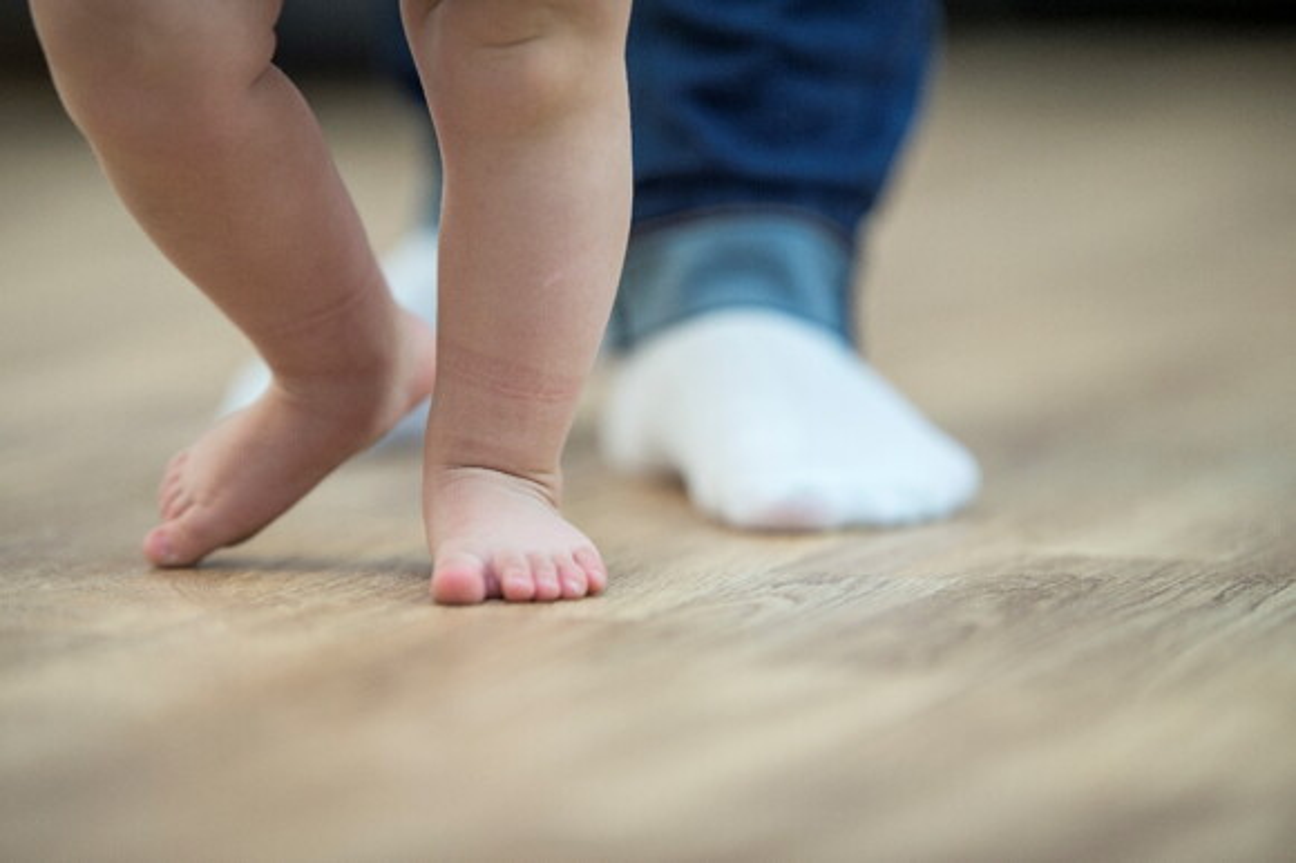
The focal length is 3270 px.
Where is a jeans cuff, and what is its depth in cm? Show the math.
Location: (734, 271)
Opposite edges: (622, 280), (850, 262)
Size in the image = √((850 − 622)² + (280 − 262)²) = 229 px
Physical size ≈ 9.9 cm
Depth = focal length × physical size ÷ size in the image = 3270 × 9.9 ÷ 229 = 141.4 cm
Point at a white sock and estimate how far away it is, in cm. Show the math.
Location: (780, 430)
Opposite edges: (615, 381), (977, 484)
Size in the image = √((977 − 615)² + (484 − 381)²) = 376 px
Physical size ≈ 15.1 cm
Depth = focal length × physical size ÷ size in the image = 3270 × 15.1 ÷ 376 = 131.3 cm
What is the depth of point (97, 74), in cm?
107.3
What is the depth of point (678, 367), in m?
1.371
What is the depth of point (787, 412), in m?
1.301
